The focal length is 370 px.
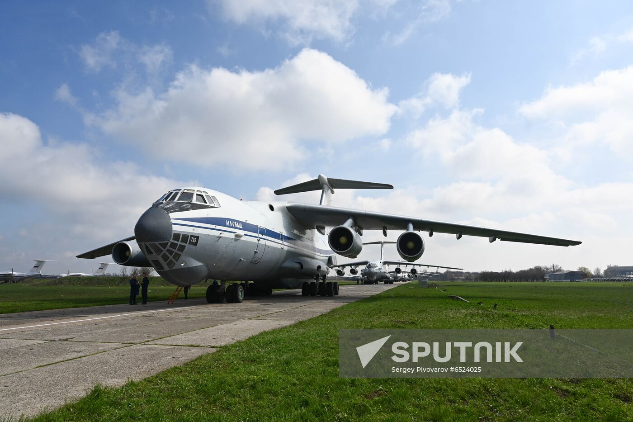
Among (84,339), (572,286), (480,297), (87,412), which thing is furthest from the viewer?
(572,286)

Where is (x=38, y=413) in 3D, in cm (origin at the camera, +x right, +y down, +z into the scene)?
(-185, 135, 246)

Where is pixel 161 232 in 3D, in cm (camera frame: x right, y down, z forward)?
(-394, 54, 937)

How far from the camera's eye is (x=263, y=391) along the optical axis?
2969 mm

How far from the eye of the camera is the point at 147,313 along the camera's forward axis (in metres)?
9.23

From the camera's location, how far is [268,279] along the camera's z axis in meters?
16.3

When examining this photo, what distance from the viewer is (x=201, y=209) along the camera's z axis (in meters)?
10.8

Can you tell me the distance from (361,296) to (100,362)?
14.2 metres

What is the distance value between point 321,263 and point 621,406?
17982mm

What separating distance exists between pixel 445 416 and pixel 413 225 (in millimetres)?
14040

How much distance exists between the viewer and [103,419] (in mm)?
2391

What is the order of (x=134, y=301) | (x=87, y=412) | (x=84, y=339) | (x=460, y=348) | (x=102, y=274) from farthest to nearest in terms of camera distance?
(x=102, y=274) → (x=134, y=301) → (x=84, y=339) → (x=460, y=348) → (x=87, y=412)

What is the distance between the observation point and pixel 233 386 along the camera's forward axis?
3.04 m

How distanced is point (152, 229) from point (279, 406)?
7.72 meters

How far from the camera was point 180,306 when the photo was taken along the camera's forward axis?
37.4ft

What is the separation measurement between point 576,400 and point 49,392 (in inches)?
159

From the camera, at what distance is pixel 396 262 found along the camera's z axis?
2154 inches

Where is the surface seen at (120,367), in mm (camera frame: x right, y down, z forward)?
(-1951, 1561, 3678)

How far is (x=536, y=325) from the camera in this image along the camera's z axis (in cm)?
631

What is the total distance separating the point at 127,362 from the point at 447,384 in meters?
3.19

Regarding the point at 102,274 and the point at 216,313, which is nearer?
the point at 216,313

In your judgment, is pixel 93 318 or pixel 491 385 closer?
pixel 491 385
